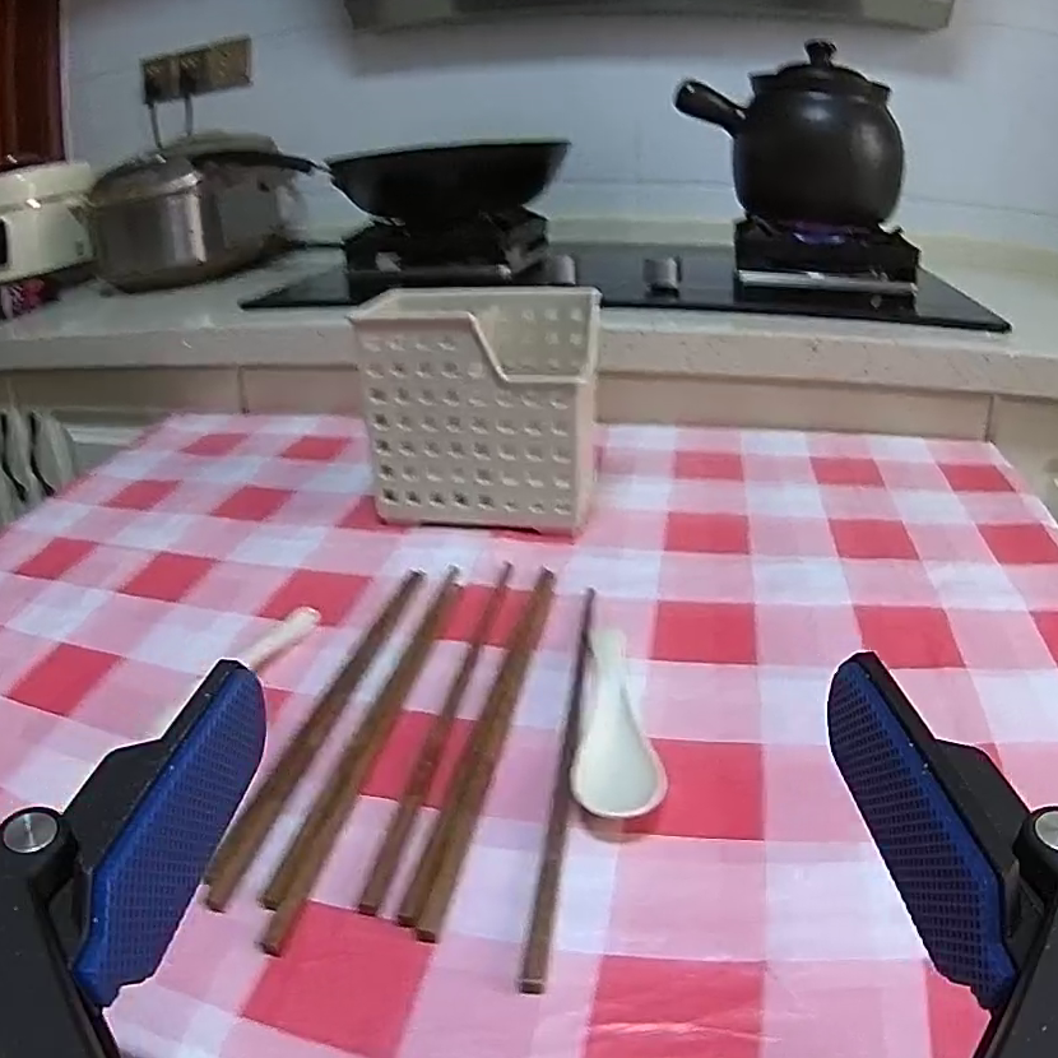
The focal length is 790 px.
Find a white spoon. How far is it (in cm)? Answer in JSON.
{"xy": [617, 774], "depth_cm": 29.8}
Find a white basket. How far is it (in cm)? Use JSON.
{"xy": [476, 383], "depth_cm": 48.1}
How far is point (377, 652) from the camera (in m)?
0.397
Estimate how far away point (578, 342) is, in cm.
53.2
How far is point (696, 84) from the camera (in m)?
0.814
